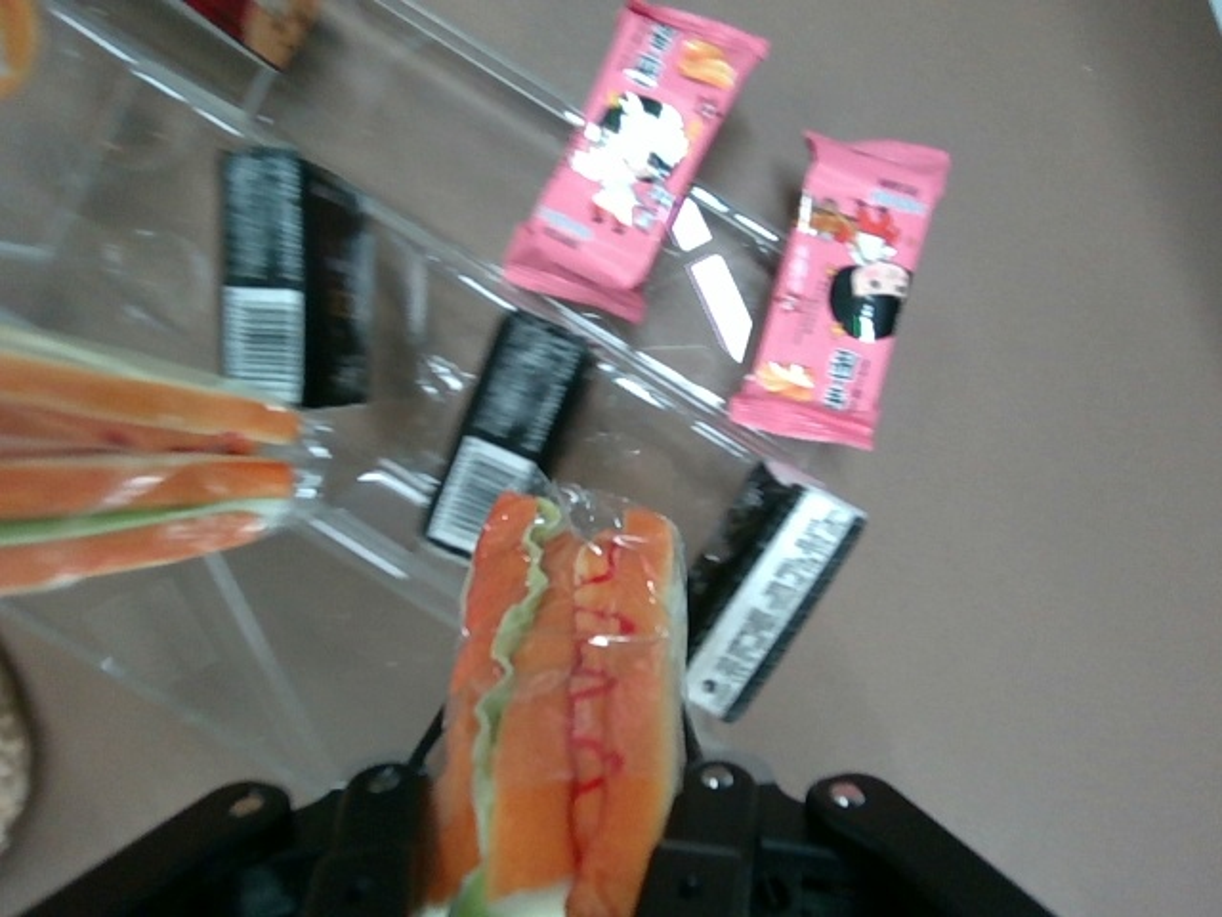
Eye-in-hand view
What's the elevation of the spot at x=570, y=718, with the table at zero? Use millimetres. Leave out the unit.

229

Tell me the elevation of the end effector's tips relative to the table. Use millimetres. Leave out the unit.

205

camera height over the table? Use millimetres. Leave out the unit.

353

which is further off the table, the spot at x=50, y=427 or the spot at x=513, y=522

spot at x=50, y=427

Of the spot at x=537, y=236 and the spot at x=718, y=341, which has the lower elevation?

spot at x=718, y=341

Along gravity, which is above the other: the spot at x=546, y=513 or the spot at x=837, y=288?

spot at x=546, y=513

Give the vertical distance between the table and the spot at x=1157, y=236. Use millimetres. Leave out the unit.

0

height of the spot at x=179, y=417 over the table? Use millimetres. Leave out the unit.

181

